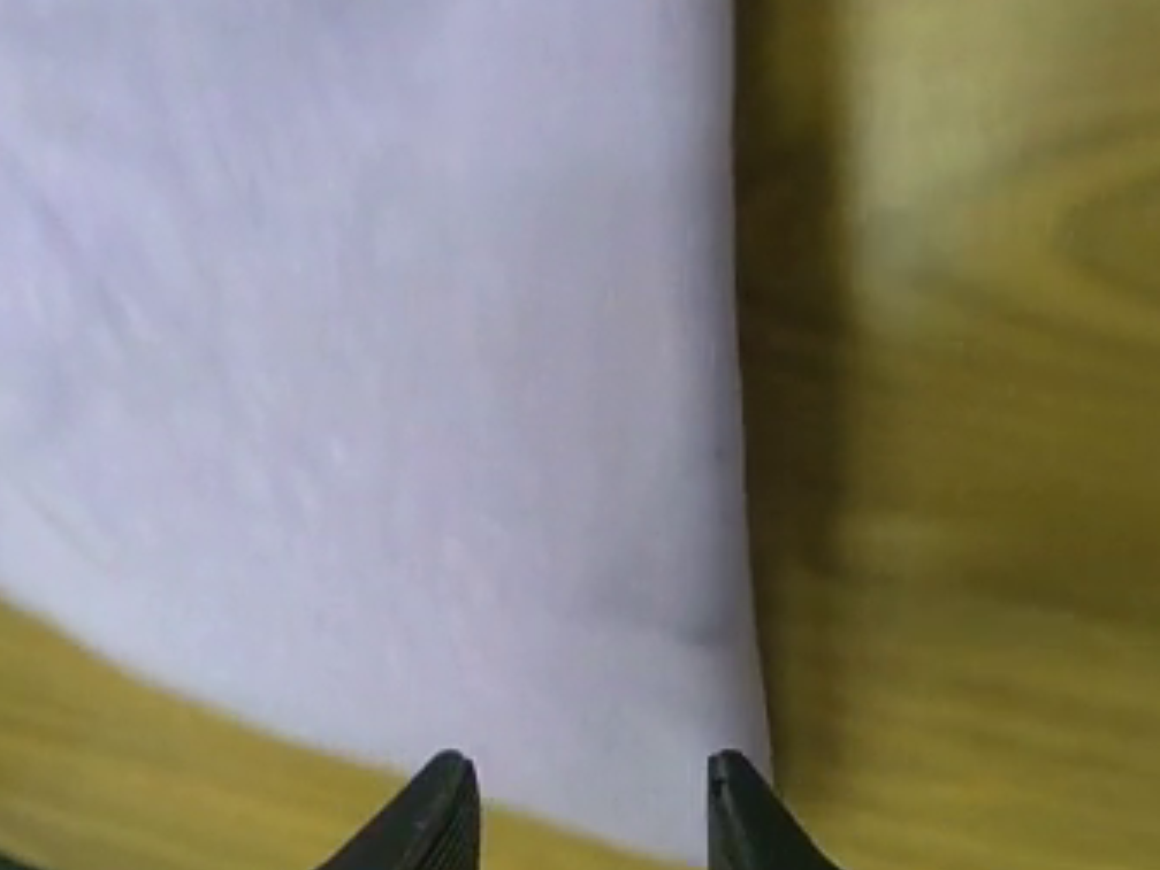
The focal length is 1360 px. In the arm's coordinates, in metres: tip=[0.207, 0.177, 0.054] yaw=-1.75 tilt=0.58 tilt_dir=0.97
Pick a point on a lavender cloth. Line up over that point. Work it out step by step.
Lavender cloth: at (160, 191)
Spot straight below the gripper: (697, 649)
Offset right in the image ≈ -0.083 m
Offset up in the image ≈ 0.043 m
Image right, in the arm's axes = (cos(yaw), sin(yaw)) = (cos(-1.75), sin(-1.75)) = (-0.178, -0.984)
Image up, in the arm's axes = (-sin(yaw), cos(yaw)) = (0.984, -0.178)
Move = offset right × image right + offset up × image up = -0.083 × (-0.178, -0.984) + 0.043 × (0.984, -0.178) = (0.057, 0.074) m
Goal = tip + move = (0.207, 0.177) + (0.057, 0.074) = (0.264, 0.251) m
Distance to move = √(0.057² + 0.074²) = 0.093 m
Lined up to begin with (within 0.02 m)? 0.093 ≥ 0.02, so no
